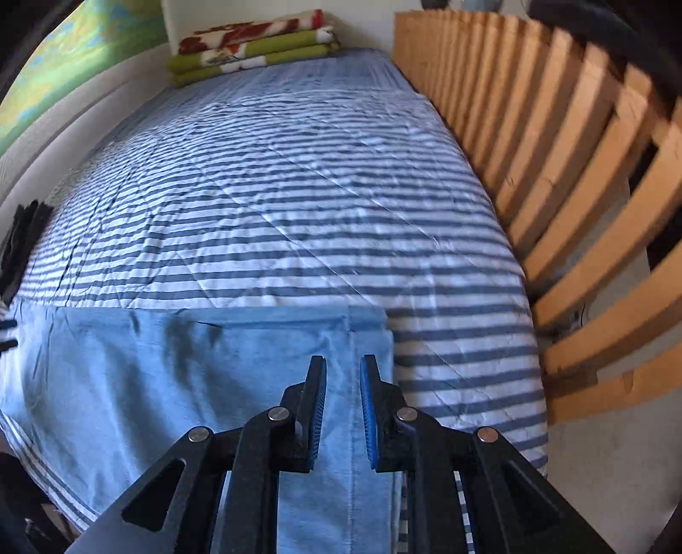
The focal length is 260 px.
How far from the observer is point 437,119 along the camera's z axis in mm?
410

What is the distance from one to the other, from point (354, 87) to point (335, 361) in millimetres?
679

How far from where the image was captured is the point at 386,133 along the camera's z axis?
1.224ft

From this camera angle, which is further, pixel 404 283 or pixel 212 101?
pixel 212 101

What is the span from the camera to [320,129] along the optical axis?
0.384 m

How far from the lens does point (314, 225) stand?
275mm

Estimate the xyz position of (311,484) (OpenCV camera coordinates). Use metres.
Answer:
(-0.021, 0.133, 0.150)

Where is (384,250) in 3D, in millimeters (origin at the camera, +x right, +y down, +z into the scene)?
(42, -44, 255)

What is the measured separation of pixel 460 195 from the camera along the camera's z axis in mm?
294

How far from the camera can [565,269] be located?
0.200 m

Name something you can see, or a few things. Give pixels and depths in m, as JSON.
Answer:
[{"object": "striped bed", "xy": [299, 213], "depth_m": 0.284}, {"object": "blue pants", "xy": [205, 383], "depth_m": 0.189}]

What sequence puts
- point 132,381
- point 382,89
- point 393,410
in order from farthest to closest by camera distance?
point 382,89, point 132,381, point 393,410

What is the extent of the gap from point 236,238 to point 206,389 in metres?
0.163

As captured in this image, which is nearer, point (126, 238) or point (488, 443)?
point (488, 443)

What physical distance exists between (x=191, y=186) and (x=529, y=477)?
451 mm

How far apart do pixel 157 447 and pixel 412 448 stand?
217 millimetres

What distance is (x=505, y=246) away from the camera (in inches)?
10.06

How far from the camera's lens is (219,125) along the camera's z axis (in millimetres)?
436
